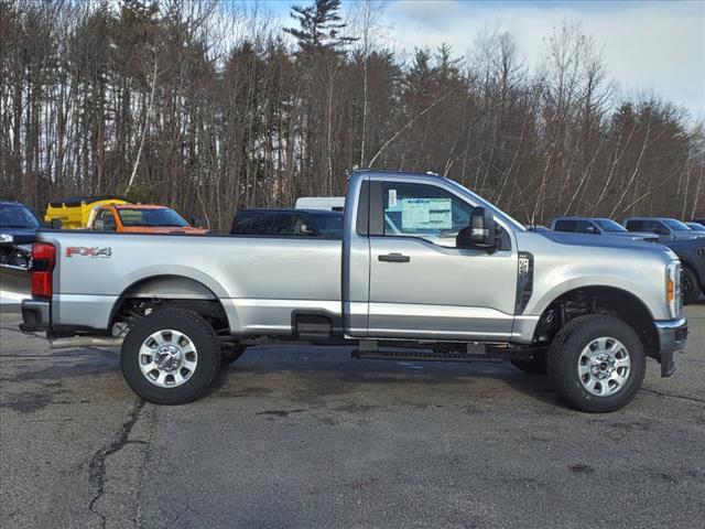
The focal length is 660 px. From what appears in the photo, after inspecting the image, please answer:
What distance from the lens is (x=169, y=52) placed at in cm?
3044

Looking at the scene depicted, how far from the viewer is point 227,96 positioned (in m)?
31.7

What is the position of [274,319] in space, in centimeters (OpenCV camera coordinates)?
(-69, 49, 585)

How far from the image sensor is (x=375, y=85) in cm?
3080

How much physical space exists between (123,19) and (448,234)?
3190 centimetres

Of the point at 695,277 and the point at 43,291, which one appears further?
the point at 695,277

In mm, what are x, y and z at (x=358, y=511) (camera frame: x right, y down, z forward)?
(35, 1431, 3797)

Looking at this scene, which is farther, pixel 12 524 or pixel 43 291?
pixel 43 291

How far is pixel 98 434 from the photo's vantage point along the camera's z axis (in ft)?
16.8

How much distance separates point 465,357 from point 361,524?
8.03ft

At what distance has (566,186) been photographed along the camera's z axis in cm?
3772

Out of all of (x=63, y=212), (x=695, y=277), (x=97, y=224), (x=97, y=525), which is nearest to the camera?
(x=97, y=525)

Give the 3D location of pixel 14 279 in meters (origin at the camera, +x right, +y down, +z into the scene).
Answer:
(-5.82, 0.26, 11.31)

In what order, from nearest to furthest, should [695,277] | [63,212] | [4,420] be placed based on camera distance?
[4,420] → [695,277] → [63,212]

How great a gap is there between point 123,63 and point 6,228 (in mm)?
20753

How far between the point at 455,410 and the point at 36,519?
3453mm

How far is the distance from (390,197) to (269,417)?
2.19 metres

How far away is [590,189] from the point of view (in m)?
39.7

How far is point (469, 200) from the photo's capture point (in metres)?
5.84

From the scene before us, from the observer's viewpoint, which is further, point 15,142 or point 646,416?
point 15,142

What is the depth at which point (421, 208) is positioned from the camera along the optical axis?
591cm

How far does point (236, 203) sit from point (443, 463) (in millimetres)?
28292

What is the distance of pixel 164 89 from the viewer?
30.9 m
